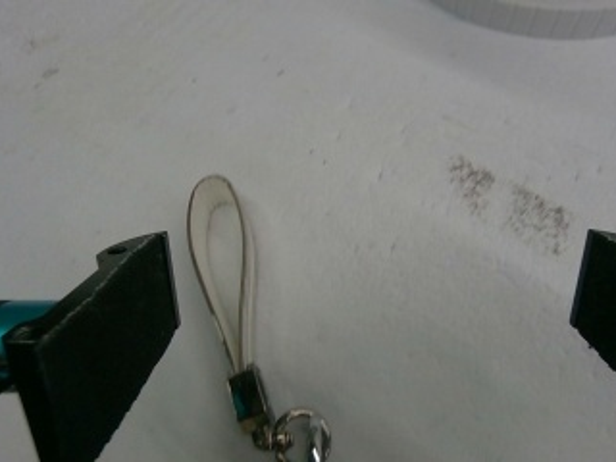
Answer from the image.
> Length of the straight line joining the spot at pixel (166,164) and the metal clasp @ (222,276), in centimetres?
I'd say 6.3 centimetres.
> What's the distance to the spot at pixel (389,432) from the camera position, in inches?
Looks like 4.8 inches.
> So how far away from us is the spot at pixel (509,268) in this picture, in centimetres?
I'd say 14.3 centimetres.
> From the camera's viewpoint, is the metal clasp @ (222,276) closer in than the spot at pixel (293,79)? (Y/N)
Y.
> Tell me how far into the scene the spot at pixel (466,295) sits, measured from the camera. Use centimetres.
Looks like 14.0 centimetres.
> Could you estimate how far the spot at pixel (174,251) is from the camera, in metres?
The camera is 0.163 metres from the spot at pixel (174,251).
